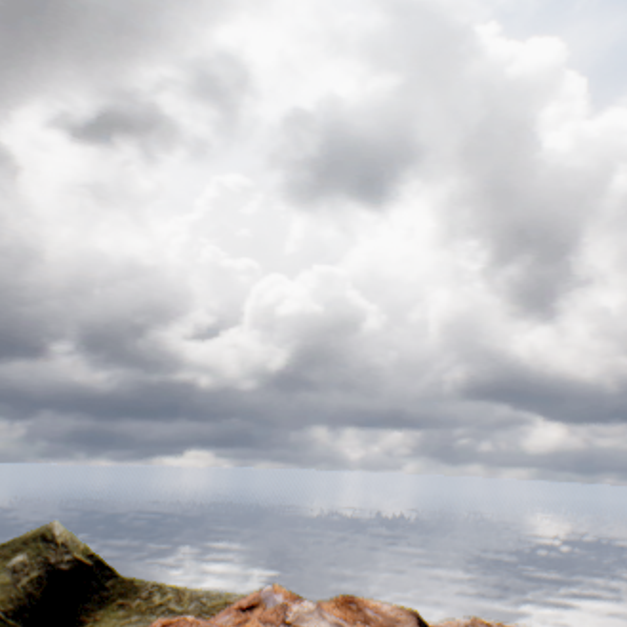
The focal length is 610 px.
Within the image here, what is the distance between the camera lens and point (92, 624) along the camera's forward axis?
35281mm

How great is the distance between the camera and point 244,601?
1352 inches

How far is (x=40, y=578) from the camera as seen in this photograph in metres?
36.8

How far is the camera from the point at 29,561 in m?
37.4

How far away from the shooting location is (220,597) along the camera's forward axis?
37132mm

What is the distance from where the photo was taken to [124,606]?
120ft

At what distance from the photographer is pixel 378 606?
37.7 meters
